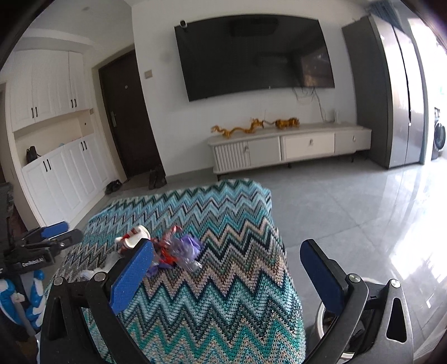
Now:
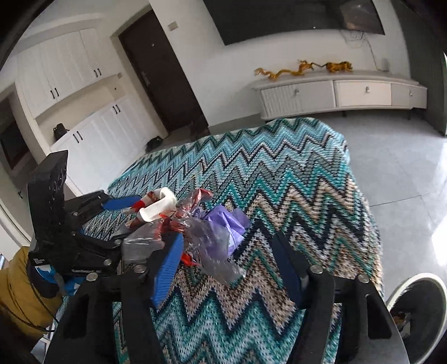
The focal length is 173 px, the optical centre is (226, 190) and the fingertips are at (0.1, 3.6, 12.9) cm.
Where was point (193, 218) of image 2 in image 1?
[173, 239]
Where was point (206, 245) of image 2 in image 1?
[181, 252]
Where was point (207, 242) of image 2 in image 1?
[180, 252]
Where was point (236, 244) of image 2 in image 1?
[195, 255]
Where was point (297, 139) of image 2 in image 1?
[235, 195]
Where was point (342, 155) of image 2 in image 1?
[263, 204]
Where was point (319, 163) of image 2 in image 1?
[246, 210]
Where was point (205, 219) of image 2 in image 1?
[179, 240]
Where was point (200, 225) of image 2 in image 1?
[177, 243]
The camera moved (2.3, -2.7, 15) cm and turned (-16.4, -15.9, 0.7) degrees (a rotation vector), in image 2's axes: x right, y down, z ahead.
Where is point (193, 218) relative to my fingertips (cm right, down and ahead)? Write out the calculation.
Same point in image 1: (173, 239)
Lens distortion: too large to triangulate
Estimated depth ~ 16.1 cm
Right of the camera = (x - centre x) * depth / focal length = (193 - 226) * 16.1 / 173 = -3.1 cm
Down from the camera = (y - centre y) * depth / focal length = (218 - 190) * 16.1 / 173 = 2.6 cm
From the fingertips = (right, down, depth) - fingertips = (-3.1, 2.6, 16.1) - (0.1, 3.6, 12.9) = (-3.2, -1.0, 3.2) cm
If I closed now, would that point be between the fingertips? no
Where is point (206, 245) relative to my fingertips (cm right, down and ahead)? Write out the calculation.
Same point in image 1: (181, 252)
Lens distortion: too large to triangulate
Estimated depth ~ 14.8 cm
Right of the camera = (x - centre x) * depth / focal length = (206 - 226) * 14.8 / 173 = -1.7 cm
Down from the camera = (y - centre y) * depth / focal length = (245 - 190) * 14.8 / 173 = 4.7 cm
From the fingertips = (right, down, depth) - fingertips = (-1.7, 4.7, 14.8) - (0.1, 3.6, 12.9) = (-1.8, 1.1, 1.9) cm
If I closed now, would that point be between the fingertips? no
